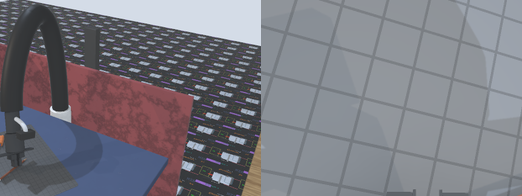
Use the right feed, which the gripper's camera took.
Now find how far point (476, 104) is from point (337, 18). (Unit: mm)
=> Around 63 mm
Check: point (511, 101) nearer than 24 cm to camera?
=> Yes
